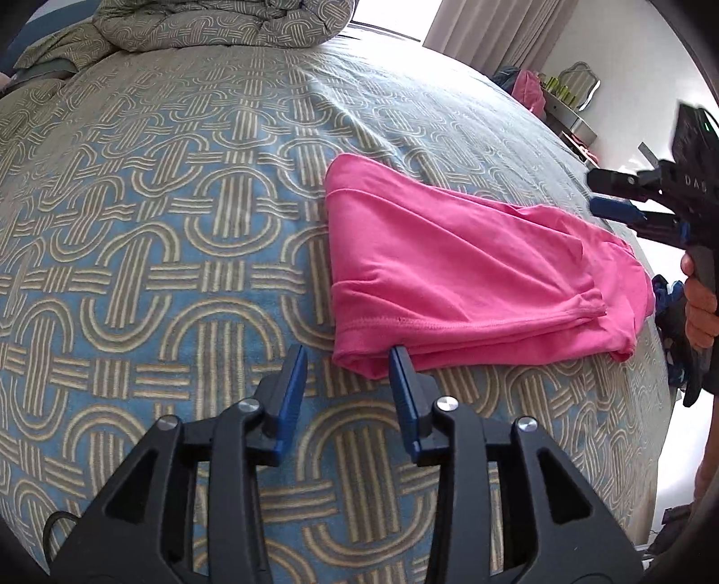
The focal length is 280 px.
As far as I can tell, the spot at x=540, y=373 is 16.8 cm from the camera.
Between the spot at x=540, y=373 and the spot at x=503, y=147, the distance is 40.6 cm.
The spot at x=503, y=147 is at a depth of 39.2 cm.
The camera is separated from the spot at x=346, y=143 by 25.3 cm.
